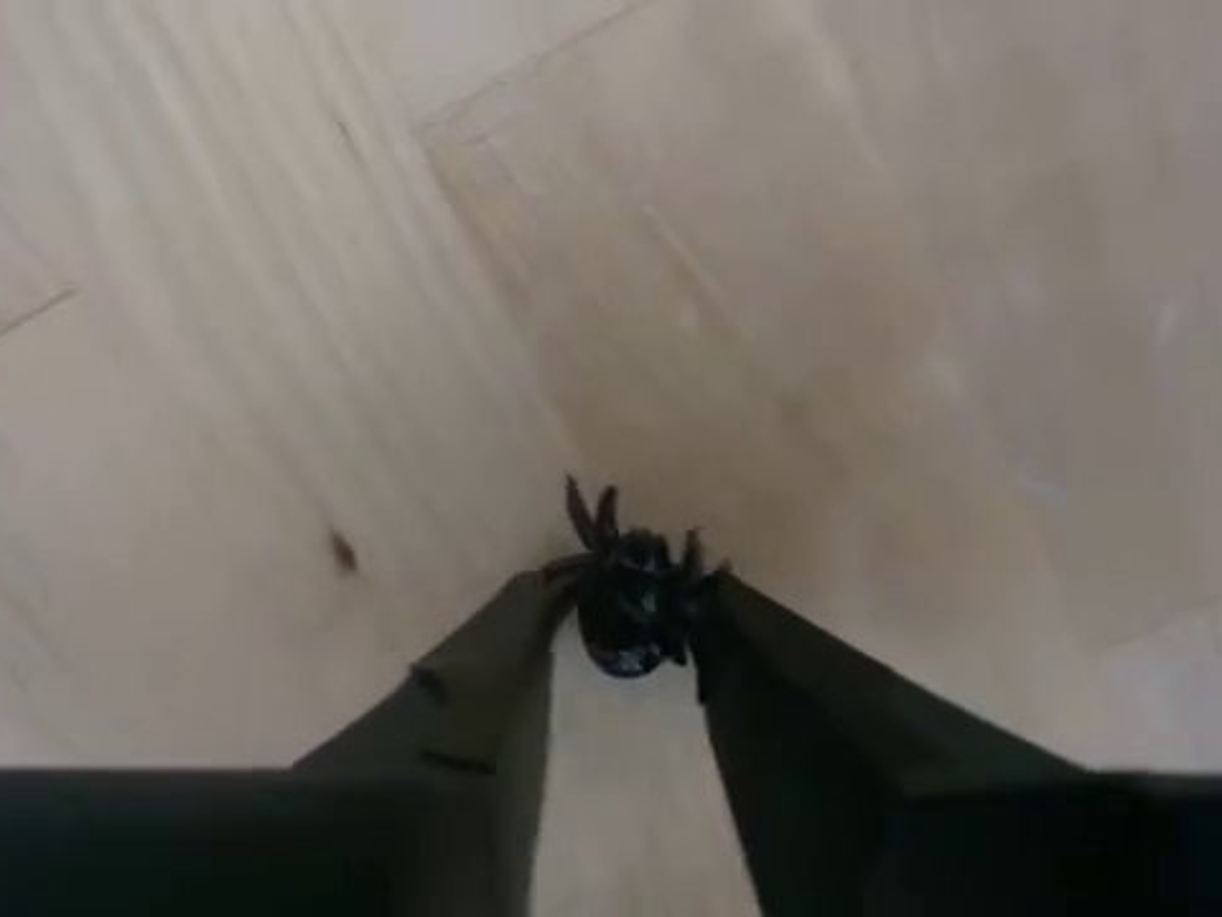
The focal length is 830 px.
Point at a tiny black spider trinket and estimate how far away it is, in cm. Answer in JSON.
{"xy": [635, 594], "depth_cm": 9.7}
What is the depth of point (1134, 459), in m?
0.092
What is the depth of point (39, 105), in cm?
9.1
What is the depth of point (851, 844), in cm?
6.4
